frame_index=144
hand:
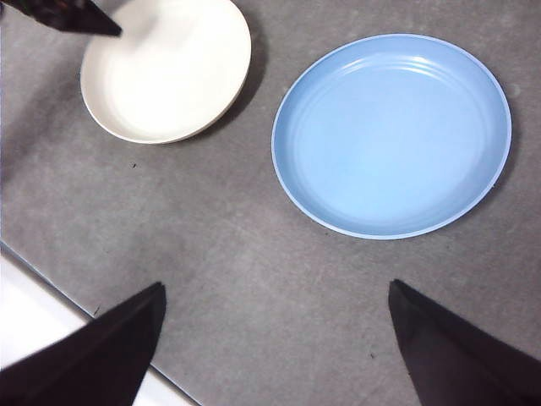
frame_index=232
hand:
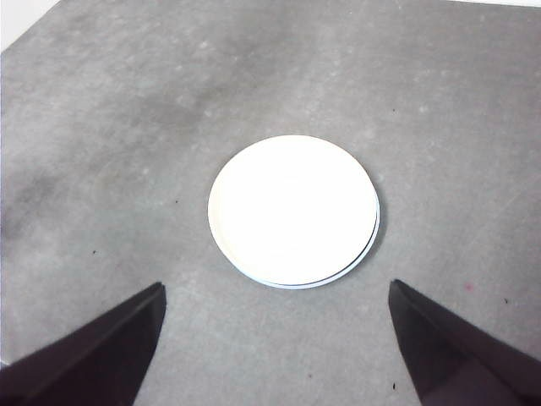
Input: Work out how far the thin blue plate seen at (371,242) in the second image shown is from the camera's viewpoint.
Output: Approx. 44.5 centimeters.
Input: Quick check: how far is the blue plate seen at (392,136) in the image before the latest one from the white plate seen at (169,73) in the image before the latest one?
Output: Approx. 27.1 centimeters.
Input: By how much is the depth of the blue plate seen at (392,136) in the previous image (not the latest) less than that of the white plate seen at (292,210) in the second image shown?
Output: 13.7 centimeters.
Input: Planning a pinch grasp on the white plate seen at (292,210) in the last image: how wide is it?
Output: Approx. 21.5 centimeters.
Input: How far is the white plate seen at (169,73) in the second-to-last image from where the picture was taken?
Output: Approx. 45.3 centimeters.
